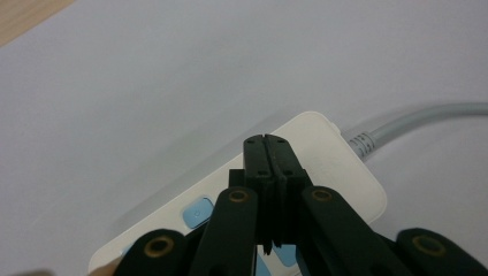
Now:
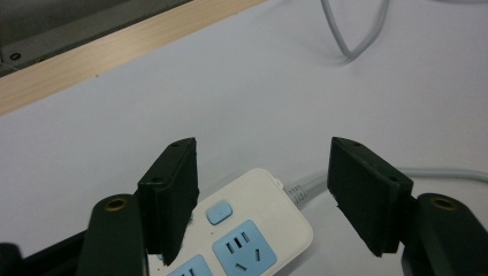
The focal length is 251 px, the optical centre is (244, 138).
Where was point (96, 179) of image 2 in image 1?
[109, 126]
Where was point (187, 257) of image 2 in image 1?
hidden
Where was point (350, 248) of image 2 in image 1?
[428, 211]
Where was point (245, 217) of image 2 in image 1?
hidden
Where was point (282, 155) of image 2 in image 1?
[338, 90]
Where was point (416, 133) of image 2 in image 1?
out of view
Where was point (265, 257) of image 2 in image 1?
hidden
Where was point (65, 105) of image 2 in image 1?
[61, 34]
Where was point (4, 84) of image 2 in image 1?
out of view
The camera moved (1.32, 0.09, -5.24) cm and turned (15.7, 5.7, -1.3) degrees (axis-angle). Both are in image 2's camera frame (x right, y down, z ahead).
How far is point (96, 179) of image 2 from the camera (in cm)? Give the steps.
Match in image 1: (109, 126)
Lens distortion: small
Without the rotation = (109, 126) rotated by (-15.7, -5.7, 1.3) degrees = (70, 194)
Parallax in x = 70 - 96 = -26 px
Pixels from centre = 70 - 244 = -174 px
Depth = (focal length * move right - pixels from centre * move ahead) / parallax = (251 * 1.32 - (-174) * (-5.24)) / (-26) = (331.32 - 911.76) / (-26) = -580.44 / (-26) = 22.3 cm
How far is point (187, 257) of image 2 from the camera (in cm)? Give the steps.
Match in image 1: hidden, so can't triangulate
Depth by eye ~ 17.0 cm
